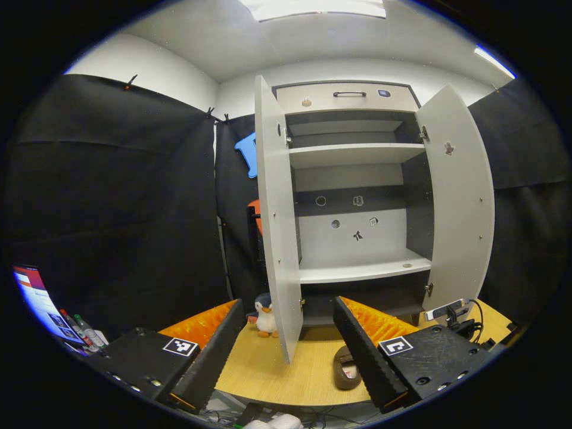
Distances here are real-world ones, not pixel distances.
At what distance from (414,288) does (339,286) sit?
1.078 ft

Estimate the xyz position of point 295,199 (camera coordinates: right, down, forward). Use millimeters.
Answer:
(37, -70, 767)

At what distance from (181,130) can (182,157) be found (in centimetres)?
18.8

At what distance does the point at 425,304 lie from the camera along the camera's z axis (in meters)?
0.455

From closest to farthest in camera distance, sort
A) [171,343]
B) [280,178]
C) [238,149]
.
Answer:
[171,343] < [280,178] < [238,149]

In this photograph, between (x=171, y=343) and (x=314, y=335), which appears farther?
(x=314, y=335)

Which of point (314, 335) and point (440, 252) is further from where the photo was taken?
point (314, 335)

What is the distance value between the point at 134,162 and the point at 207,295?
886mm

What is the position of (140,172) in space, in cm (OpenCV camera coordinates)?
(-63.9, -21.2, 63.9)

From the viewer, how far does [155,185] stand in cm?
72.5

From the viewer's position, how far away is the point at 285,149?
0.514 metres

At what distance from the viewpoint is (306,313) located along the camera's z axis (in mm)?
582

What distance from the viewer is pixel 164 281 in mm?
703

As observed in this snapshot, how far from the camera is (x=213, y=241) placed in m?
1.082

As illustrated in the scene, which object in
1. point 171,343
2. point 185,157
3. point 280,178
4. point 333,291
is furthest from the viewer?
point 185,157

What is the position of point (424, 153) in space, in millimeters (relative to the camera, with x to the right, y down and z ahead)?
(478, -244, 502)

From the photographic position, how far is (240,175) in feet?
3.846

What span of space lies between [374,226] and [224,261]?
958mm

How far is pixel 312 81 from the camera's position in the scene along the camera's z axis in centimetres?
54.5

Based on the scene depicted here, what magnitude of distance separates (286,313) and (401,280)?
633 millimetres

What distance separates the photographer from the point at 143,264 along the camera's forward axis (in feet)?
2.041

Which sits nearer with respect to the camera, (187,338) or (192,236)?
(187,338)

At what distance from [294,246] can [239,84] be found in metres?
2.021
